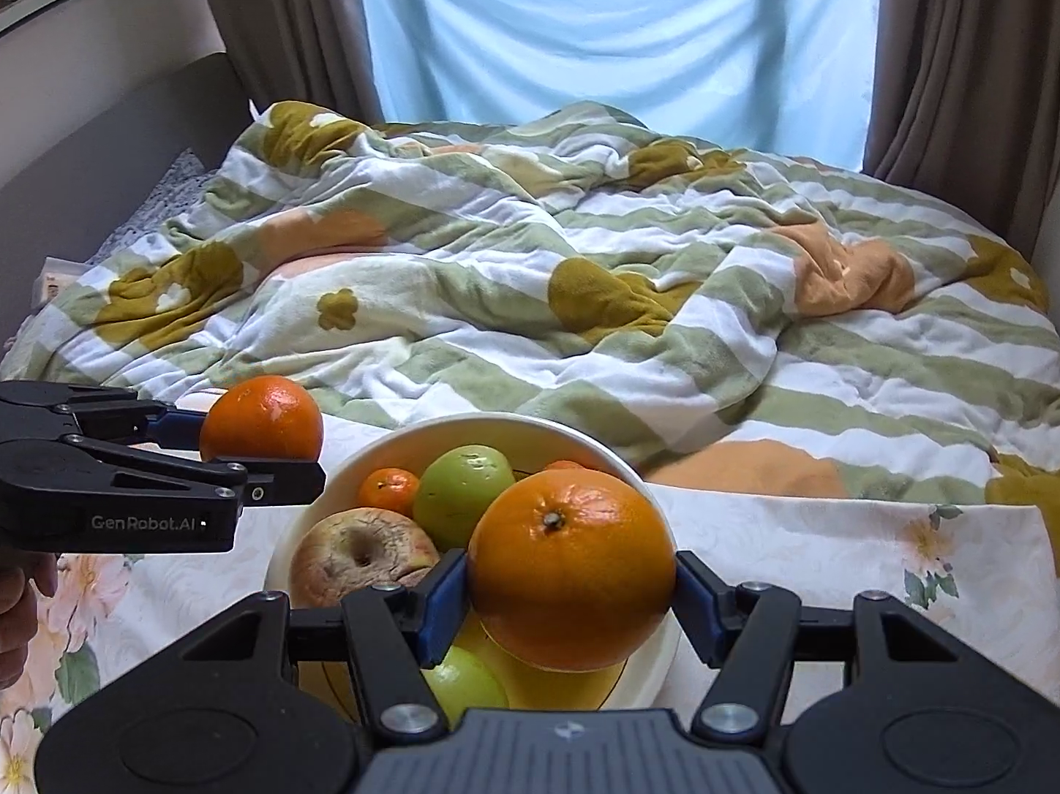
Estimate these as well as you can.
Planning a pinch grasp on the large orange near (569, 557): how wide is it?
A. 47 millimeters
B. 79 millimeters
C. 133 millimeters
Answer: A.
